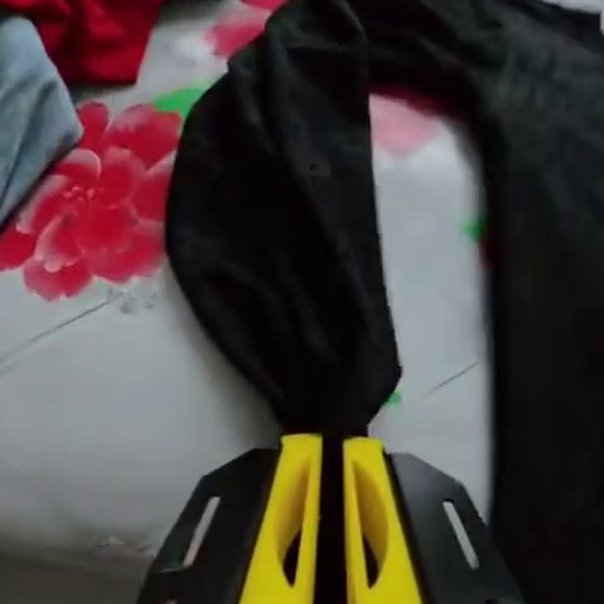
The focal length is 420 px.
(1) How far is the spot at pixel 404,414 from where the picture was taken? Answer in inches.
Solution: 8.3 in.
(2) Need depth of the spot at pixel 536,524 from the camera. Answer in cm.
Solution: 19.7 cm.
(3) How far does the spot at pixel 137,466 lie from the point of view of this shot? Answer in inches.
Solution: 7.5 in.
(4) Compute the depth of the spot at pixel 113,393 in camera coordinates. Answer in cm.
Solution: 20.1 cm.
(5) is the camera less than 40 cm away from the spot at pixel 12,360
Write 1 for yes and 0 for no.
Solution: 1
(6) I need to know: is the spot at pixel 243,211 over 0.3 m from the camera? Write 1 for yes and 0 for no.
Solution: 0
